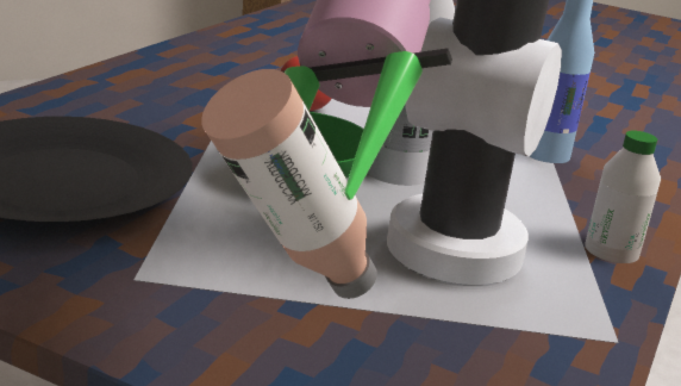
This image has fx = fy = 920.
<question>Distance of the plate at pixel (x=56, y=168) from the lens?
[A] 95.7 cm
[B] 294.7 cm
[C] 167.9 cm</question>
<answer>[A]</answer>
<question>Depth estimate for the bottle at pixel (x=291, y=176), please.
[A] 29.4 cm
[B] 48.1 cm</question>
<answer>[B]</answer>
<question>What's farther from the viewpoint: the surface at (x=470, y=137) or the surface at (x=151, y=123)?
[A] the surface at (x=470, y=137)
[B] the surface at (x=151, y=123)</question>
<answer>[B]</answer>
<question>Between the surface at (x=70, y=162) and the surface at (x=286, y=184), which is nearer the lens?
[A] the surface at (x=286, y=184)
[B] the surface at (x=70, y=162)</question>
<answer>[A]</answer>
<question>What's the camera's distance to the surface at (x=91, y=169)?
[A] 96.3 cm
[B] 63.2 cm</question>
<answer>[A]</answer>
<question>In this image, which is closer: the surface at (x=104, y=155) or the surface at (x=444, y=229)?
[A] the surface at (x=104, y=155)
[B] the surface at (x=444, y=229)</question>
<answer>[B]</answer>
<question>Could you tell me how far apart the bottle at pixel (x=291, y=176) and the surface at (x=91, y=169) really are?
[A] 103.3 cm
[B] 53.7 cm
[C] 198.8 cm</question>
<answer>[B]</answer>
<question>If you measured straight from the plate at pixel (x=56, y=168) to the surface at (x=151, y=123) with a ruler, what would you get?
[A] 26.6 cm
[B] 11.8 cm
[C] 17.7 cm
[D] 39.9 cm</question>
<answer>[C]</answer>
